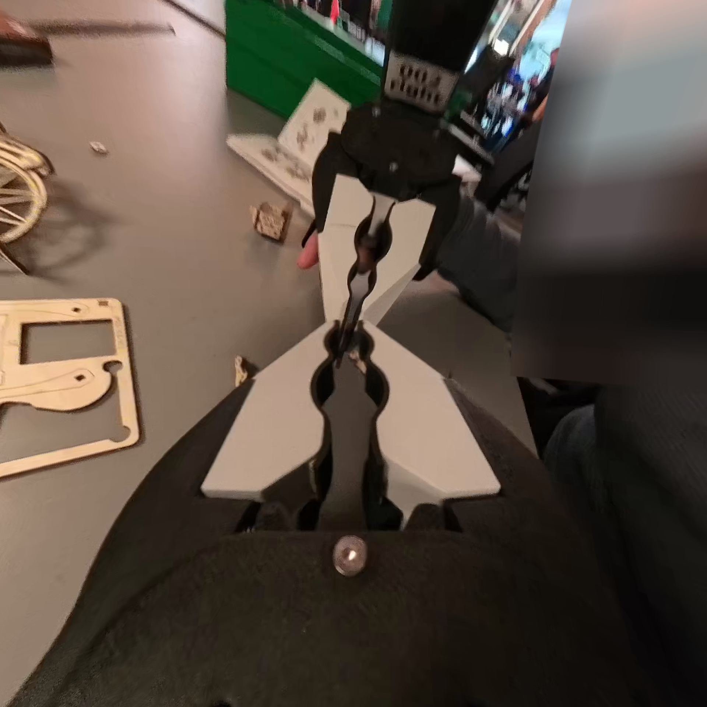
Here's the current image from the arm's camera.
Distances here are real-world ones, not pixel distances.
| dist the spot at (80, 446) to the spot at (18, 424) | 1in |
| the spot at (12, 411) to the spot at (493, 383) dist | 13in |
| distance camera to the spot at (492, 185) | 43in |
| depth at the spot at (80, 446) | 5in |
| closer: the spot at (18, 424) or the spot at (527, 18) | the spot at (18, 424) |
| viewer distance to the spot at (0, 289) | 6in |
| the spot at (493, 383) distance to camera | 12in |
